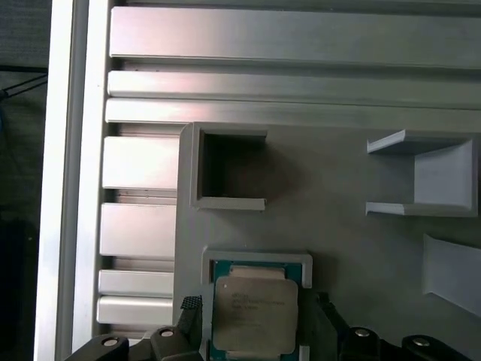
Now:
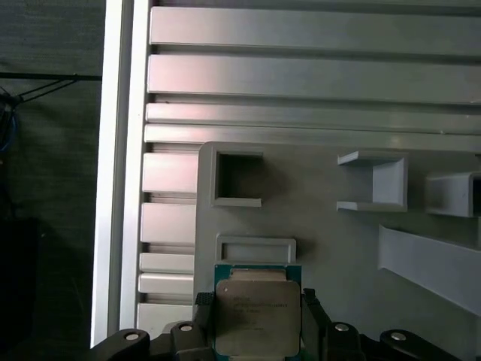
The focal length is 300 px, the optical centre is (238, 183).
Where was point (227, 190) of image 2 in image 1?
[218, 187]
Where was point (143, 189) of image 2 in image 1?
[104, 185]
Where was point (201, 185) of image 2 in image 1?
[182, 180]
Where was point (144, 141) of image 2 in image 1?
[106, 120]
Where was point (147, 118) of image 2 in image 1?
[110, 90]
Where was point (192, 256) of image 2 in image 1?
[170, 275]
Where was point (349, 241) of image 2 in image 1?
[383, 257]
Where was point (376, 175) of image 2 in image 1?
[421, 167]
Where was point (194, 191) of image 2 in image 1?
[173, 187]
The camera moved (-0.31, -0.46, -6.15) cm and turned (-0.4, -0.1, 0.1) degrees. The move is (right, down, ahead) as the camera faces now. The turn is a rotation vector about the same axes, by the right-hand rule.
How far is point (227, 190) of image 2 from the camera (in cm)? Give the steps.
In image 1: (218, 187)
Lens distortion: small
Without the rotation = (218, 187) rotated by (0.4, 0.1, -0.1) degrees = (219, 185)
Parallax in x = 219 - 227 = -8 px, too small to triangulate
Depth by eye ≈ 22.9 cm
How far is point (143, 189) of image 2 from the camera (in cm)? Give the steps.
In image 1: (104, 185)
Lens distortion: small
Without the rotation = (104, 185) rotated by (0.4, 0.1, -0.1) degrees = (105, 183)
Parallax in x = 105 - 143 = -38 px
Pixels from centre = 105 - 238 = -133 px
Depth = (focal length * move right - pixels from centre * move ahead) / parallax = (300 * (-0.31) - (-133) * (-6.15)) / (-38) = (-93 - 817.95) / (-38) = -910.95 / (-38) = 24.0 cm
